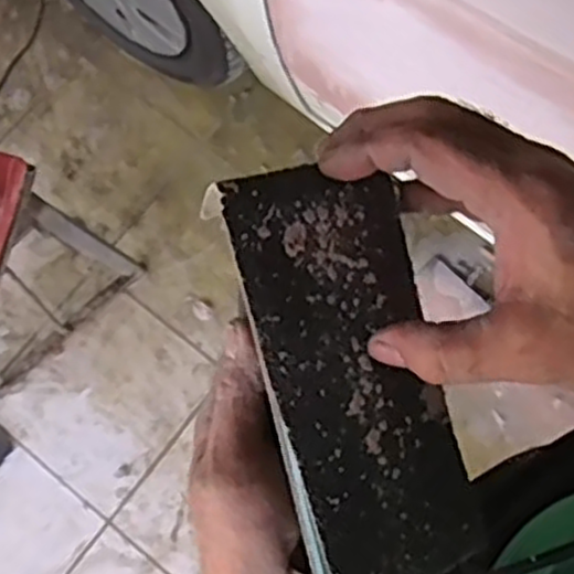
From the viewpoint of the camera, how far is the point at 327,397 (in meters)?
0.337

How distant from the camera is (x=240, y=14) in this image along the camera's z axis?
1050mm

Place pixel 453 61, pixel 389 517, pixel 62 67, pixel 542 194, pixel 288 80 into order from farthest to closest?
1. pixel 62 67
2. pixel 288 80
3. pixel 453 61
4. pixel 389 517
5. pixel 542 194

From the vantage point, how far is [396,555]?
13.61 inches

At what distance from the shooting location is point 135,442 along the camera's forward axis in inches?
56.62

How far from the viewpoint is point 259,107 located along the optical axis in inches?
62.61

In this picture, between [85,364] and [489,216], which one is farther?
[85,364]

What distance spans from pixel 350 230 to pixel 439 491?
119mm

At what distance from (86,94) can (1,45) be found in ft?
0.749

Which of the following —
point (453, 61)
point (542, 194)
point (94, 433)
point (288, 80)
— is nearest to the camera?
point (542, 194)

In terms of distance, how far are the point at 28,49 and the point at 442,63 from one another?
3.620 ft

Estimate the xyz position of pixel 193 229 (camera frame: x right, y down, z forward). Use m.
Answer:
(-0.176, -0.109, 1.558)

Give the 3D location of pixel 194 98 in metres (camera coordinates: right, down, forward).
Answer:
(-0.183, -0.374, 1.629)

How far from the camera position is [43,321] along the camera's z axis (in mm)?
1482

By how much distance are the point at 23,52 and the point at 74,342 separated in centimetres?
63.2

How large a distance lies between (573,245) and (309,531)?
0.146 m

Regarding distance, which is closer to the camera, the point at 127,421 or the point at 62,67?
the point at 127,421

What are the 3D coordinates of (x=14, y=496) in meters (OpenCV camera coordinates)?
(-0.457, 0.350, 1.415)

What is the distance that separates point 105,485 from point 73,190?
21.73 inches

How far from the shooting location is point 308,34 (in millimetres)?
987

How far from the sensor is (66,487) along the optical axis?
4.660 feet

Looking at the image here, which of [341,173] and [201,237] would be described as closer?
[341,173]

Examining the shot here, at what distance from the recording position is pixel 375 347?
339mm
